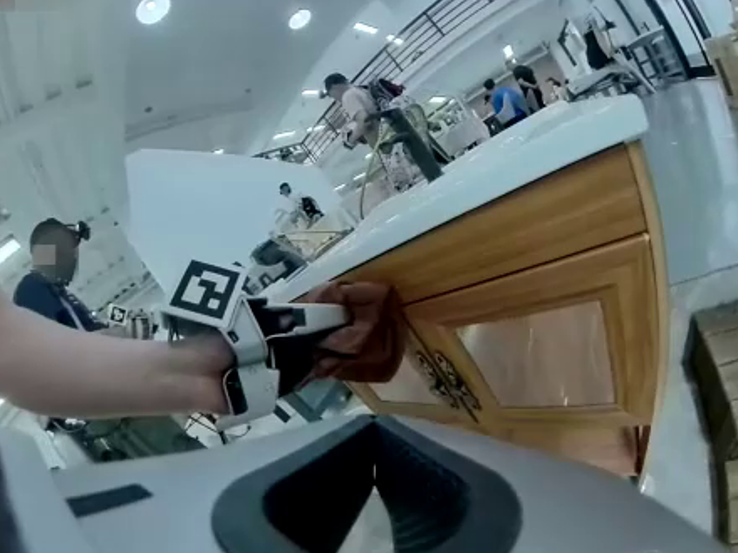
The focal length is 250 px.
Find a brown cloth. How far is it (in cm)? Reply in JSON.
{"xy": [366, 351], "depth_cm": 29.6}
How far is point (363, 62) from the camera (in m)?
4.844
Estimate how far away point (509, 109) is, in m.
2.328
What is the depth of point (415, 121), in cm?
83.5
